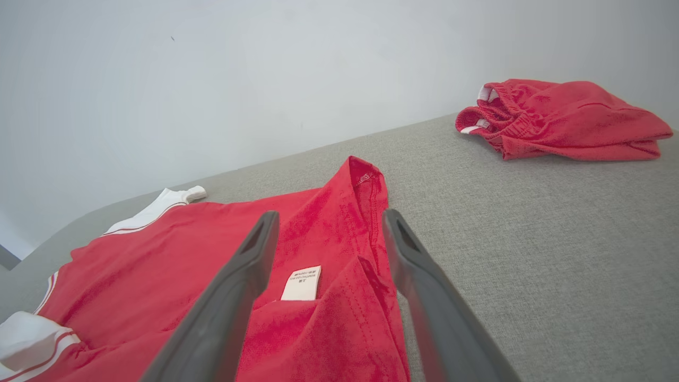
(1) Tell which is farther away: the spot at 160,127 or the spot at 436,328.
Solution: spot at 160,127
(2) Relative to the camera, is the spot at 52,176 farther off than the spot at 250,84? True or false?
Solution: True
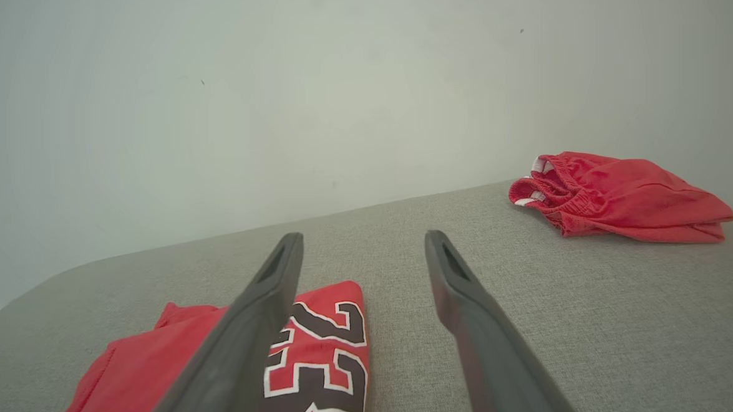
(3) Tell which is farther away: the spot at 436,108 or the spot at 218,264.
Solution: spot at 436,108
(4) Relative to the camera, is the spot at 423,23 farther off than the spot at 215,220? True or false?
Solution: False
